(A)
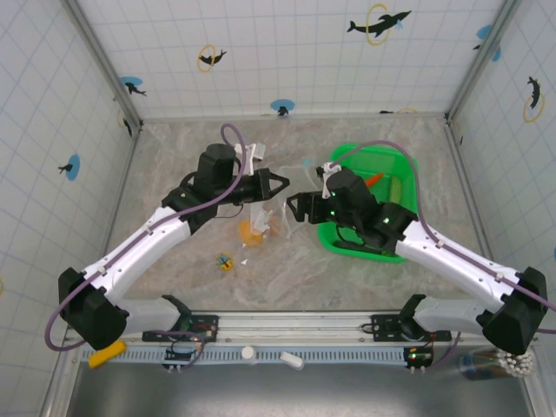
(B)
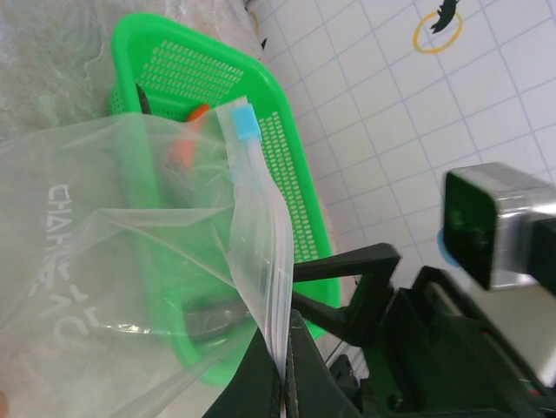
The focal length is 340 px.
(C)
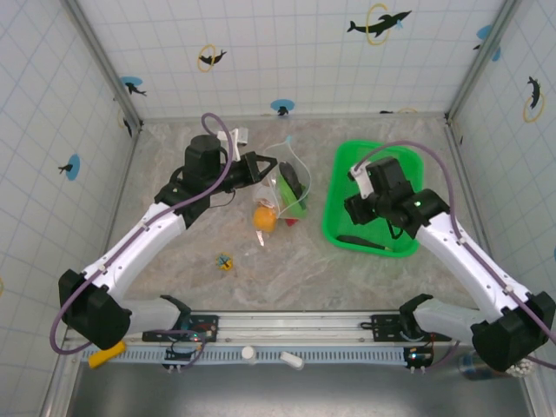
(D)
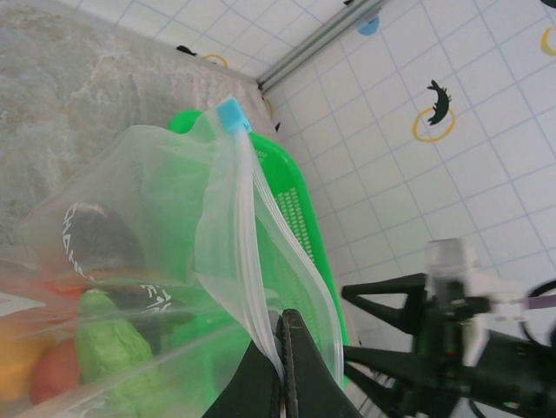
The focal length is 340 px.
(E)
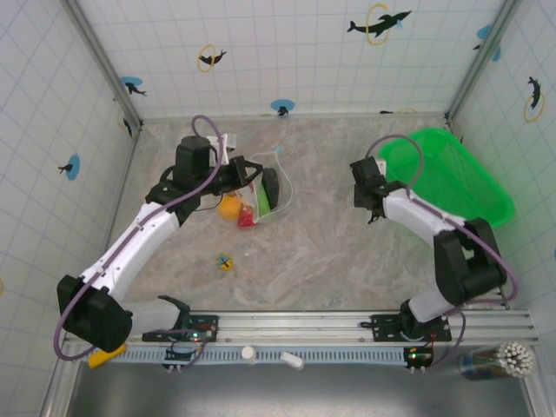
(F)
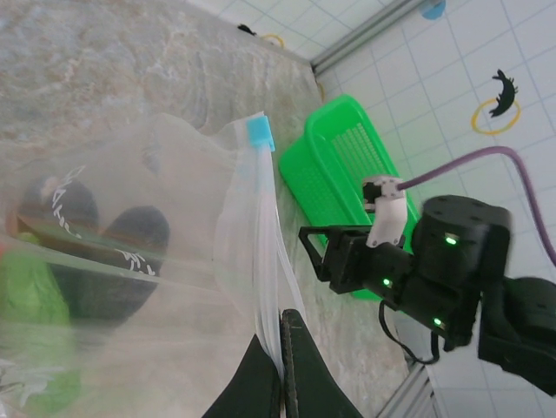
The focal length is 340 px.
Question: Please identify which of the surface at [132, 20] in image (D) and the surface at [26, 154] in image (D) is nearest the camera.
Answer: Going with the surface at [26, 154] in image (D).

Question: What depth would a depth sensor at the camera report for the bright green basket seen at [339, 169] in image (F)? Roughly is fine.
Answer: Somewhere near 72 centimetres.

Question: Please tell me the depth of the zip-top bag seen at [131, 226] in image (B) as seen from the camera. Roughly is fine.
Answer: The camera is 33 centimetres from the zip-top bag seen at [131, 226] in image (B).

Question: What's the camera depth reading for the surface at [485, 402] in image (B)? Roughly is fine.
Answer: 12 centimetres.

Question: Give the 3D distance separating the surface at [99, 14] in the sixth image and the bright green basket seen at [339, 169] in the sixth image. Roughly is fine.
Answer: About 49 centimetres, straight-line.

